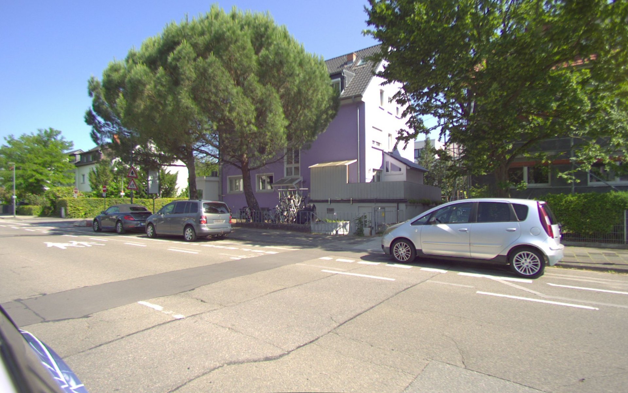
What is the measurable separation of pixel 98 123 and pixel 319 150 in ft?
49.7

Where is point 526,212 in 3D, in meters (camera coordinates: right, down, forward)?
(4.33, 0.34, 6.51)

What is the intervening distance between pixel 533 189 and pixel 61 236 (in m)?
22.3

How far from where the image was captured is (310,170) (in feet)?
68.6

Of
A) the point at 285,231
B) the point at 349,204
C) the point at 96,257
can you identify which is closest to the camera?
the point at 96,257

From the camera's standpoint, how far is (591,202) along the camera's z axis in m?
9.54

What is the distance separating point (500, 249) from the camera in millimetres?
6554

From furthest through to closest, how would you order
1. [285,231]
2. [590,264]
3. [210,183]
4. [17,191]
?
[17,191]
[210,183]
[285,231]
[590,264]

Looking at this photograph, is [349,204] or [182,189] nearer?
[349,204]

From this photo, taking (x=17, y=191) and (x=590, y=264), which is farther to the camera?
(x=17, y=191)

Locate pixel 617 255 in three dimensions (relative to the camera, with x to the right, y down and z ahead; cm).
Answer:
(770, 145, 814)

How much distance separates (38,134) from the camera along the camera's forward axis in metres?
41.7

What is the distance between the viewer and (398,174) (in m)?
21.9

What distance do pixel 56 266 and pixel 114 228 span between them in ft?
29.1

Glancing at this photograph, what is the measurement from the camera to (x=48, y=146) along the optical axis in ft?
140

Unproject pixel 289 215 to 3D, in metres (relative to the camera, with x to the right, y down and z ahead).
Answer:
(-1.18, 1.17, 19.49)

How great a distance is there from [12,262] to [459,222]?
1120 cm

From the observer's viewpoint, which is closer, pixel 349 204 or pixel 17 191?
pixel 349 204

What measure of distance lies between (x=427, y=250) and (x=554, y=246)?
7.84ft

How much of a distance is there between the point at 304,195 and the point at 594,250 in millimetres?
16188

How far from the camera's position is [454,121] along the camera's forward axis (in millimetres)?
13085

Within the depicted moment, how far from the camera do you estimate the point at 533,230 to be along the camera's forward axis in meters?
6.28

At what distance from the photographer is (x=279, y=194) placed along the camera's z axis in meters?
20.7
